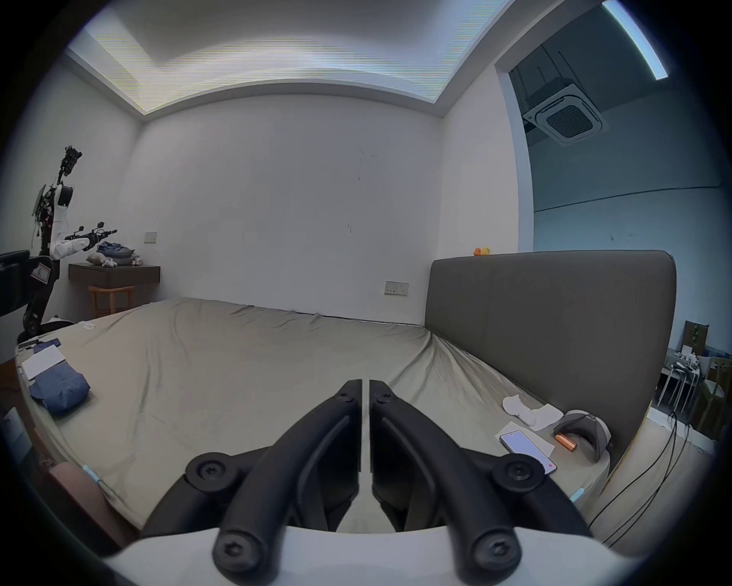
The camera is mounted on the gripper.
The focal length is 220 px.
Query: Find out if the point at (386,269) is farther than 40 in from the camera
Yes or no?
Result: yes
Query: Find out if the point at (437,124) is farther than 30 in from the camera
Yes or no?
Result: yes
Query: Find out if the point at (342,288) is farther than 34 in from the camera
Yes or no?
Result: yes
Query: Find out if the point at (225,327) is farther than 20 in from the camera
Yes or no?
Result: yes
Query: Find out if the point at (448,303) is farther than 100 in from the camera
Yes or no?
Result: no
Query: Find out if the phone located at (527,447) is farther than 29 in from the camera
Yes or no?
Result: no
